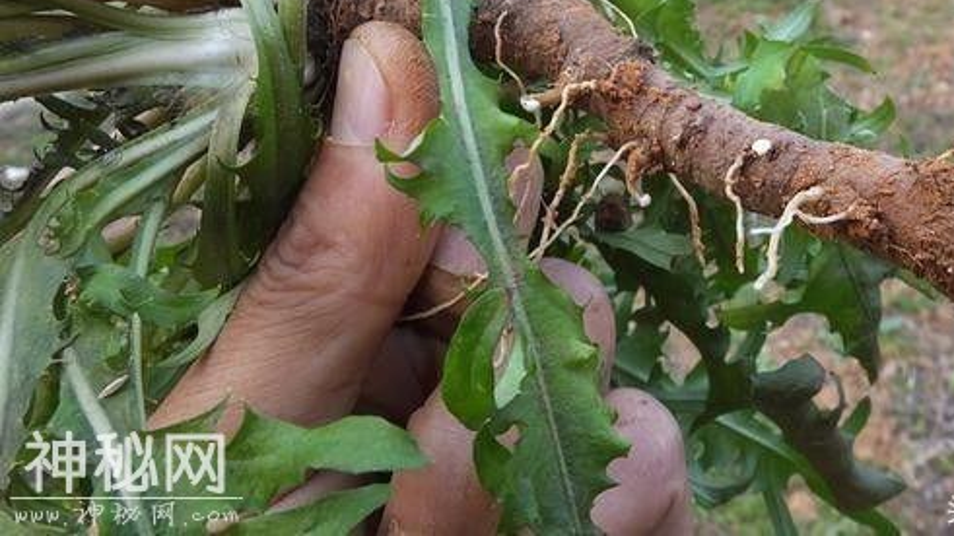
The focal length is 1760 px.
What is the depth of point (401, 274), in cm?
31.9
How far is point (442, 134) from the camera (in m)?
0.29
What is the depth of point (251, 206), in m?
0.32
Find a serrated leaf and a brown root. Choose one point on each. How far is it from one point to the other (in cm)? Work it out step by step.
Serrated leaf: at (307, 451), depth ≈ 27.9 cm
Brown root: at (789, 164), depth ≈ 29.2 cm
Offset across the image ≈ 9.0 cm
Depth offset = 29.2 - 27.9 = 1.3 cm
Total distance = sqrt(offset across the image^2 + depth offset^2) = sqrt(9.0^2 + 1.3^2) = 9.1 cm
